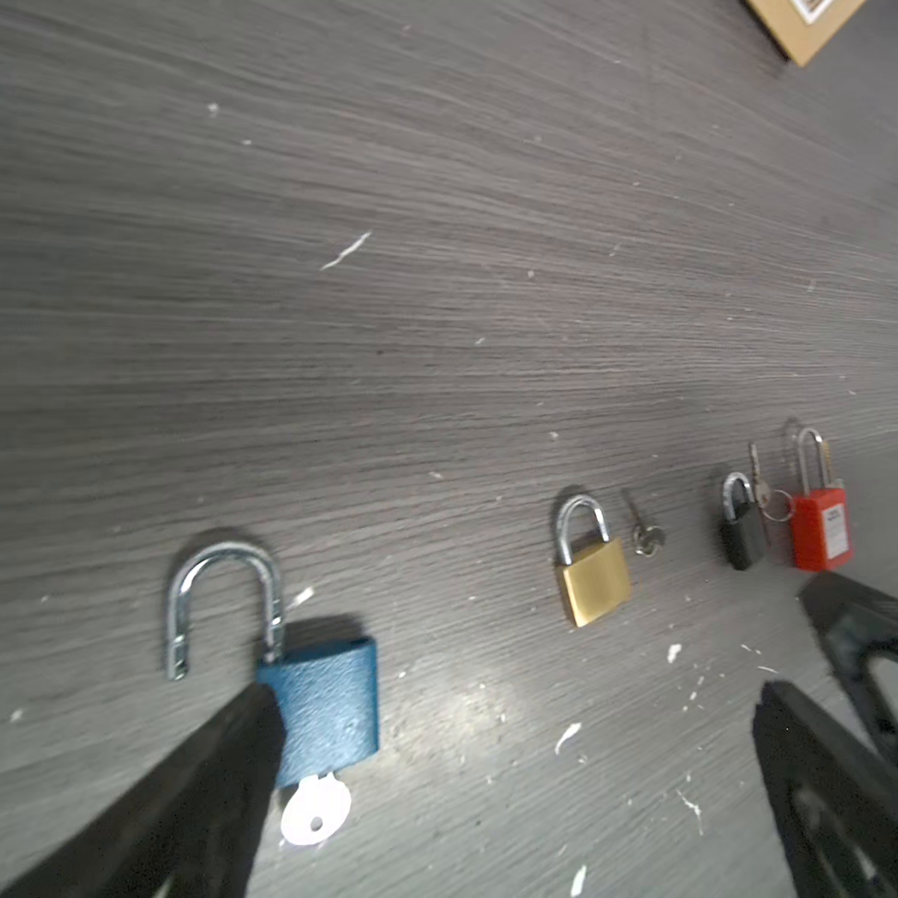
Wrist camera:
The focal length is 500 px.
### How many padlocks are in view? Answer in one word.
Four

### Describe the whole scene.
A robot gripper's dark fingers reach in over a scuffed, dark grey wood-grain surface. Blue, brass-coloured, black and red padlocks are spread across it, with keys in or near them. Part of a tan object shows at the top right edge.

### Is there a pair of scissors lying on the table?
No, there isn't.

### Tell me how far the end effector's fingertips are from the black padlock @ (x=741, y=536). I need it in centimetres. Tell me briefly.
23.7cm, roughly.

### Based on this wrist cam shot, is the silver key @ (x=313, y=809) left of where the TCP is now?
yes

